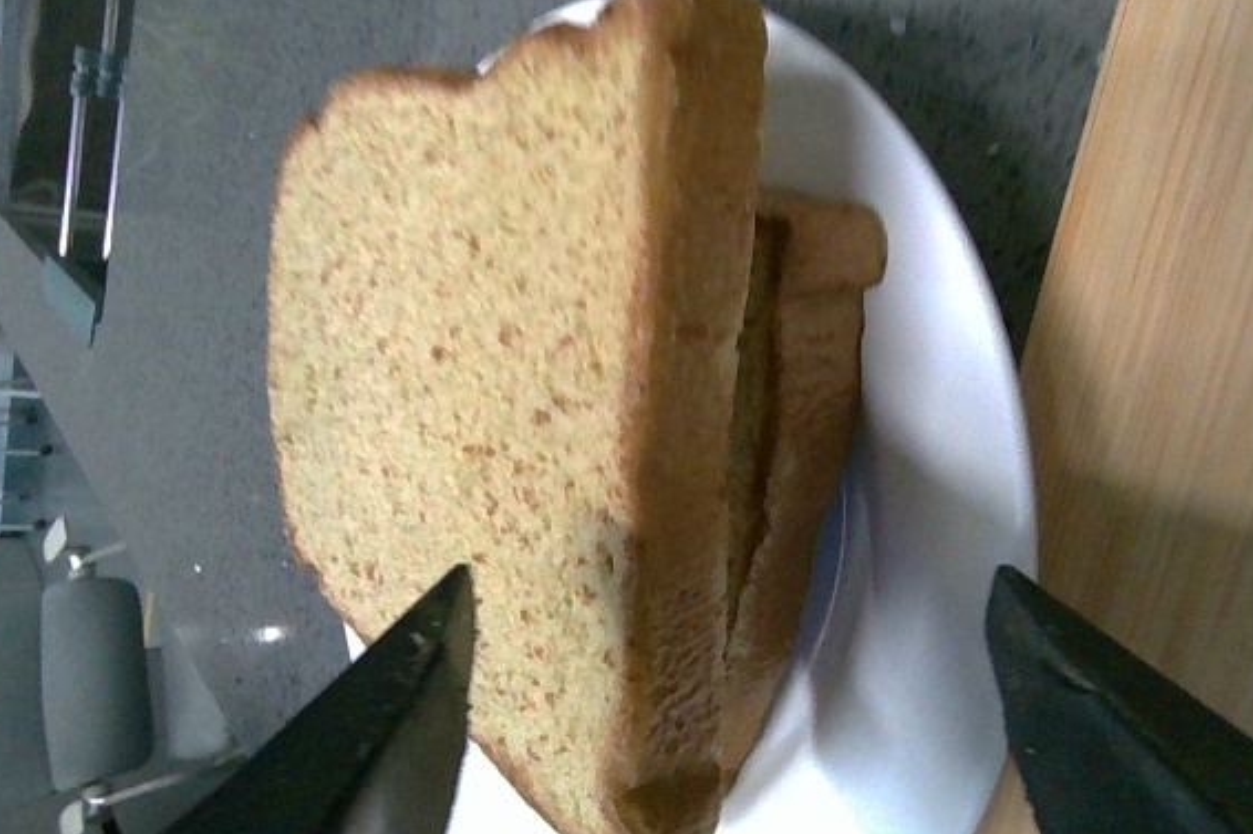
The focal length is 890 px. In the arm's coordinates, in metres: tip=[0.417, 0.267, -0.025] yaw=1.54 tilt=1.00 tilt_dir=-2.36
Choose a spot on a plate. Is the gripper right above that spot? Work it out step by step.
Plate: pixel (853, 806)
Where the gripper would land: (736, 586)
Gap right in the image ≈ -0.008 m (as if seen from straight overhead; perspective puts the point's pixel right of the landing spot)
Gap up in the image ≈ -0.035 m
Image right, in the arm's axes = (cos(yaw), sin(yaw)) = (cos(1.54), sin(1.54)) = (0.031, 1.000)
Image up, in the arm's axes = (-sin(yaw), cos(yaw)) = (-1.000, 0.031)
Move = gap right * image right + gap up * image up = -0.008 * (0.031, 1.000) + (-0.035) * (-1.000, 0.031) = (0.035, -0.009) m
New position = tip + move = (0.417, 0.267) + (0.035, -0.009) = (0.452, 0.258) m
Distance to move = sqrt(0.035^2 + (-0.009)^2) = 0.036 m
Lined up (within 0.02 m)? 0.036 >= 0.02, so no
